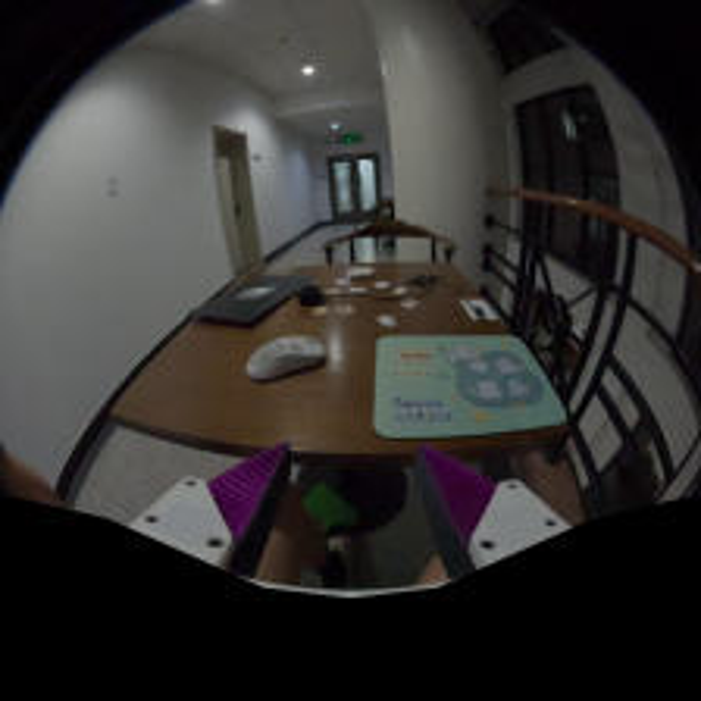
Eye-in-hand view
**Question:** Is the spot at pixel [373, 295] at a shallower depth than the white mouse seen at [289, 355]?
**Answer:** No.

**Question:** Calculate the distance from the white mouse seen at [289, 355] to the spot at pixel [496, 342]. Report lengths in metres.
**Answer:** 0.344 metres.

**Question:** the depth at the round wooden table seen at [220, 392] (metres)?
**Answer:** 0.375 metres.

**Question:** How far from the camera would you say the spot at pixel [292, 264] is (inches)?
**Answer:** 150.2 inches.

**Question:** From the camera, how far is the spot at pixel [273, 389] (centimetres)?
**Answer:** 37.6 centimetres.

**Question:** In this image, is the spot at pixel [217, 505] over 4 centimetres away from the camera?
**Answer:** Yes.

